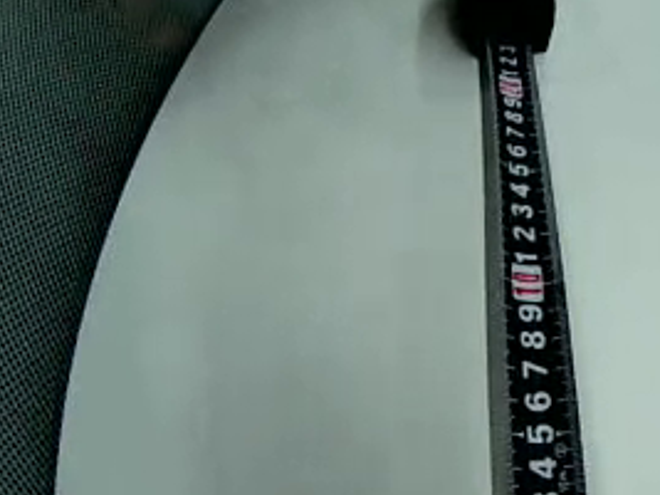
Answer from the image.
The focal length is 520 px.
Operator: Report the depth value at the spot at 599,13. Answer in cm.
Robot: 23.8 centimeters
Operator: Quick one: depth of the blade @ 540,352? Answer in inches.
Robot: 5.7 inches
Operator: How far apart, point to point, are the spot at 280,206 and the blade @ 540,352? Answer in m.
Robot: 0.128 meters
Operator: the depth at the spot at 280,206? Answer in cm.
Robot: 22.8 centimeters
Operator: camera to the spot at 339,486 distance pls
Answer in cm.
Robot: 15.6 centimeters
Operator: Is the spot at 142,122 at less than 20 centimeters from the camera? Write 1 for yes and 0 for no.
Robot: 0
